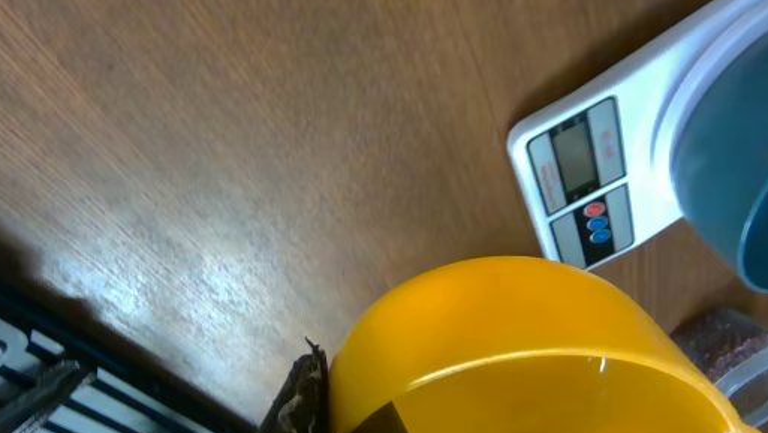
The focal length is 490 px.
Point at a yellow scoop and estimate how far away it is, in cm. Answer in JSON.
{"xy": [539, 384], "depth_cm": 10.0}
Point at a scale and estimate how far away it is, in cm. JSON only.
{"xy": [592, 144], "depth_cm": 28.9}
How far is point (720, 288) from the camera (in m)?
0.493
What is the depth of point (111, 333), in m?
0.276
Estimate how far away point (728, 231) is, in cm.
24.7
